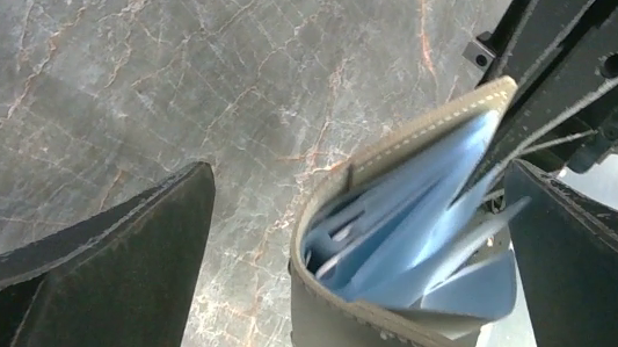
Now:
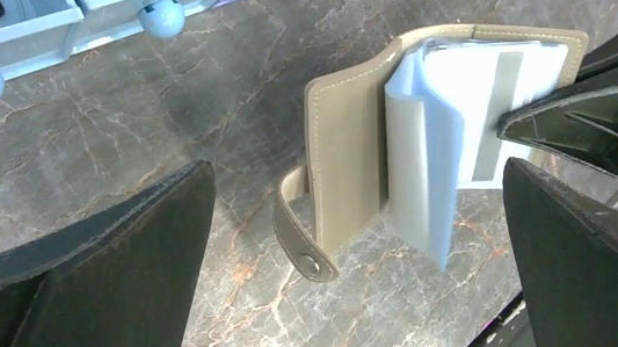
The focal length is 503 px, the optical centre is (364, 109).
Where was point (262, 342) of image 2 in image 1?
out of view
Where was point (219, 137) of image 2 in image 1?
out of view
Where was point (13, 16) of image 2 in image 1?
out of view
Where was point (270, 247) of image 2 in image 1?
hidden
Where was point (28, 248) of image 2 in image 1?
on the gripper
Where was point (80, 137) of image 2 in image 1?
out of view
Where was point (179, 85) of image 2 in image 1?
out of view
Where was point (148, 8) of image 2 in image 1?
out of view
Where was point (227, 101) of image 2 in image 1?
out of view
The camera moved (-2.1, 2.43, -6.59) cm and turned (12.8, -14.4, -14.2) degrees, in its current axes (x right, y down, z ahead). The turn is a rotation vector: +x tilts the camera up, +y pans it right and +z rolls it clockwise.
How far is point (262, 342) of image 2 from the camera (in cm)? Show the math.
In image 1: out of view, so can't triangulate
Depth by eye ~ 26.8 cm
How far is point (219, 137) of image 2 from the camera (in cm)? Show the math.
In image 1: out of view, so can't triangulate
Depth by eye ~ 26.8 cm
